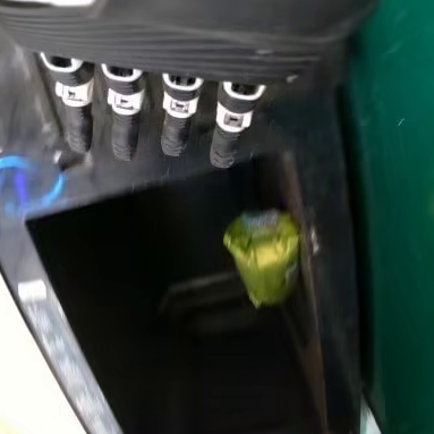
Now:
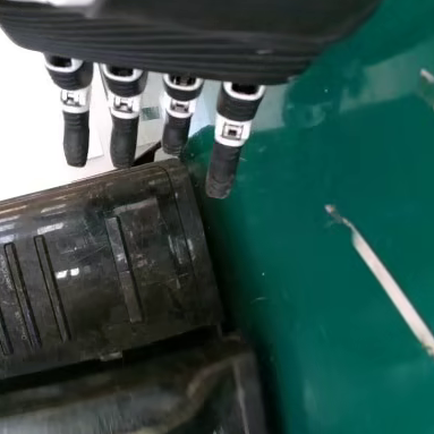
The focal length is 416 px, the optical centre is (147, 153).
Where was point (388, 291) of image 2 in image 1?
out of view
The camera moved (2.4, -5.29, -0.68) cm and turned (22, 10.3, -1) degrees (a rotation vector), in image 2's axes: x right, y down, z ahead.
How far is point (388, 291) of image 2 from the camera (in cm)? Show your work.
Same point in image 1: out of view, so can't triangulate
Depth ≈ 11.5 cm
